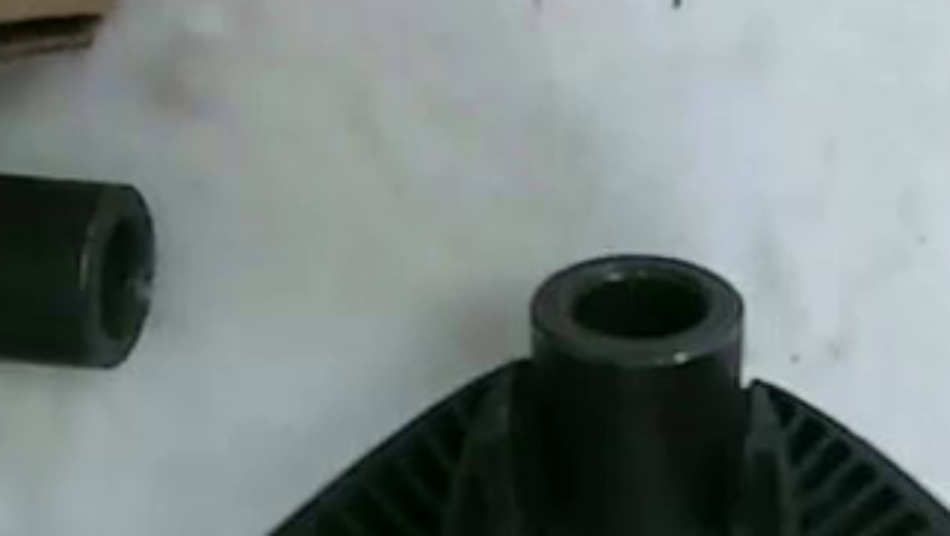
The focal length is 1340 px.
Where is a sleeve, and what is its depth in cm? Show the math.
Location: (637, 534)
Edge pixels: (546, 469), (742, 462)
Apparent size = sqrt((742 - 546)^2 + (469 - 462)^2) = 196 px
Physical size ≈ 1.8 cm
Distance = focal length * physical size / apparent size = 1340 * 1.8 / 196 = 12.3 cm
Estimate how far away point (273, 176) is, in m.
0.137
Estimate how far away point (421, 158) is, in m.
0.137
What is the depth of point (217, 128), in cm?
13.6
